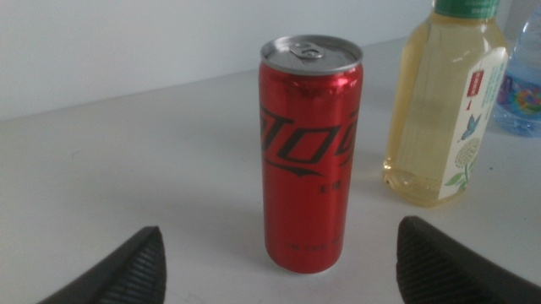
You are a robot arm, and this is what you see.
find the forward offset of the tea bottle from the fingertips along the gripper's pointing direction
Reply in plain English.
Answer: Something like 6.6 inches.
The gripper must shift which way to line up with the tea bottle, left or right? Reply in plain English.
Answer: Going by the photo, right.
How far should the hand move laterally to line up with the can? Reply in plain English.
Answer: 0.7 inches to the right.
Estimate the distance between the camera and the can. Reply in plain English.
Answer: Looks like 8.0 inches.
